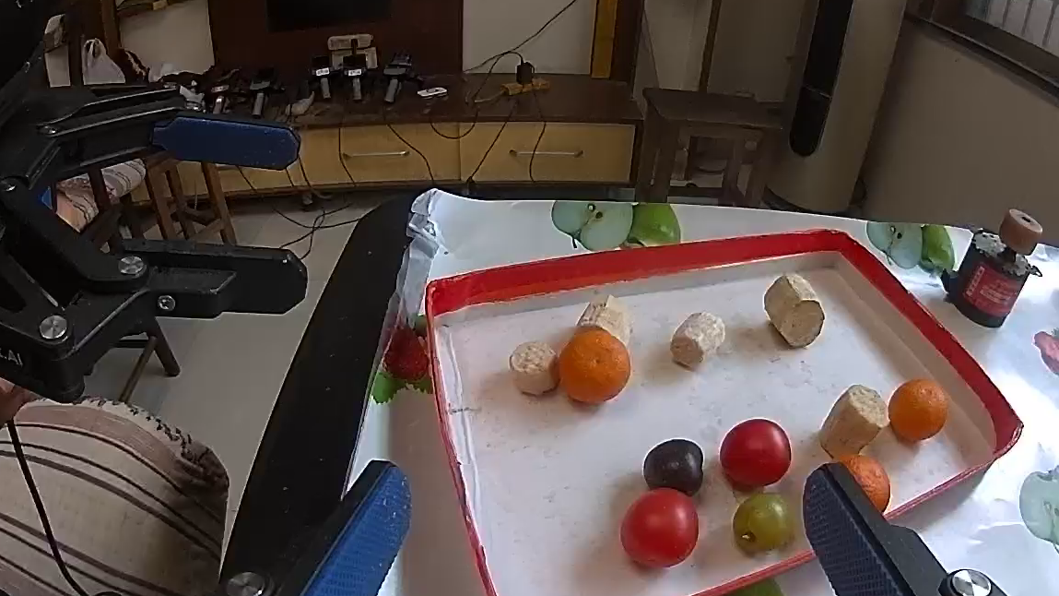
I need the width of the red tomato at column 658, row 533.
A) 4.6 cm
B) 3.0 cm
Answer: B
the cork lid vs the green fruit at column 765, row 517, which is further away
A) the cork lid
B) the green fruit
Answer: A
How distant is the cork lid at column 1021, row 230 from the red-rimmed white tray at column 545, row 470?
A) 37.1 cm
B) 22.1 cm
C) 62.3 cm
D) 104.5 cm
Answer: A
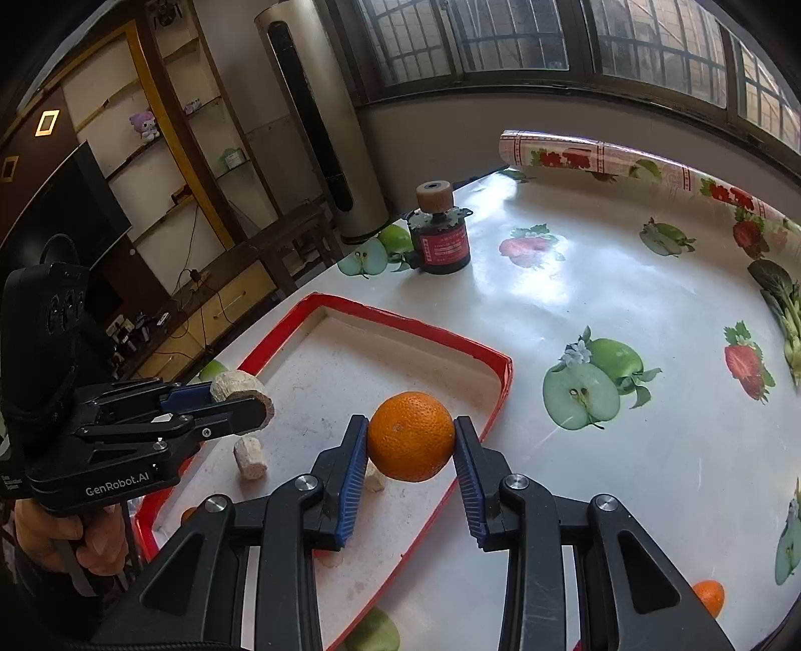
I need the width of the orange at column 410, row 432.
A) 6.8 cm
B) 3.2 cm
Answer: B
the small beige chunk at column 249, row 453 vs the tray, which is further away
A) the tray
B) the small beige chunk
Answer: A
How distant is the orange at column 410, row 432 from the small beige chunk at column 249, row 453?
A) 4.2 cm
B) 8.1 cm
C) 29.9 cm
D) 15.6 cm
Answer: D
